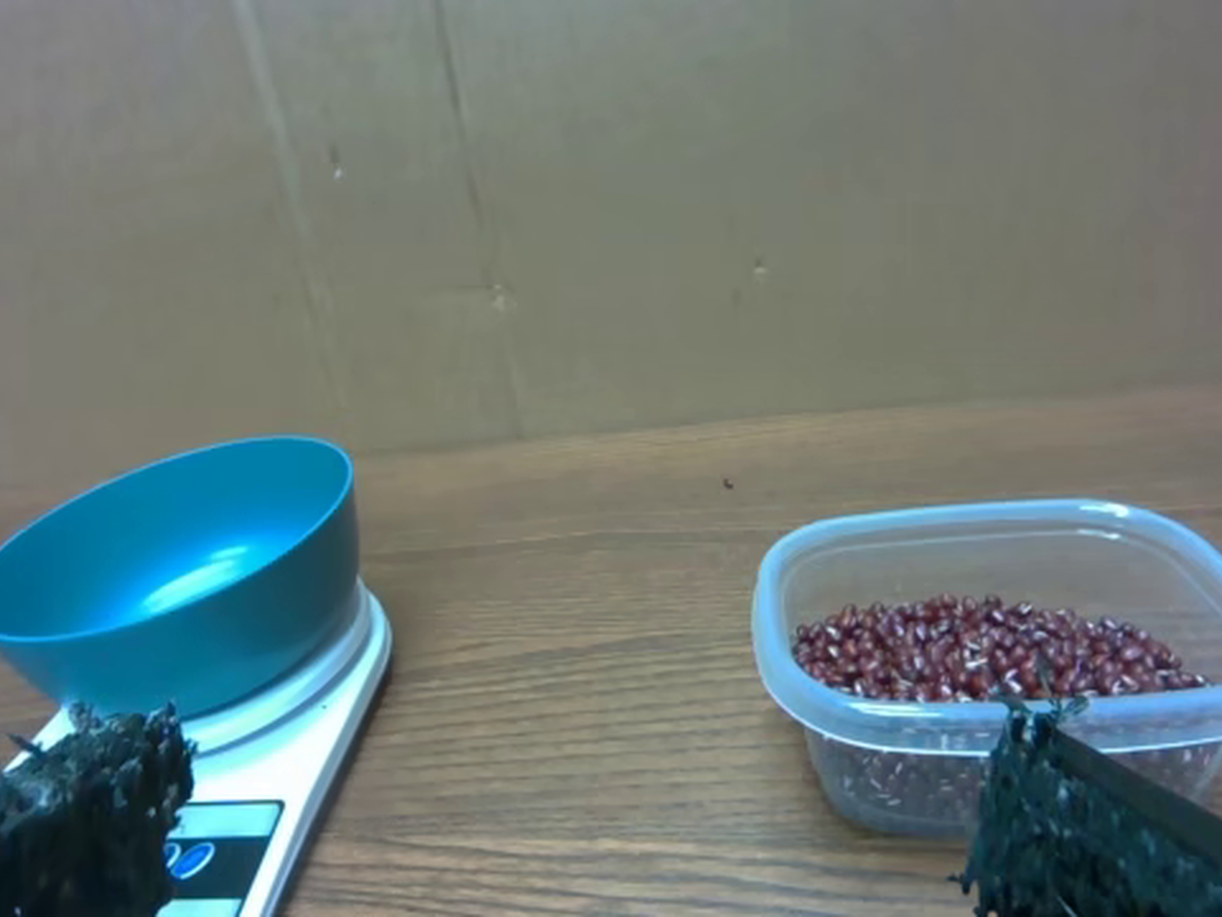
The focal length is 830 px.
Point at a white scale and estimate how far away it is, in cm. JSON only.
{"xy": [273, 739], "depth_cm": 34.7}
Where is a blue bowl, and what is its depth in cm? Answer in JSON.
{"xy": [92, 587], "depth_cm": 40.9}
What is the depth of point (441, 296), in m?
0.62
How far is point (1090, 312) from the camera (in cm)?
56.2
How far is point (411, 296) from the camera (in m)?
0.62
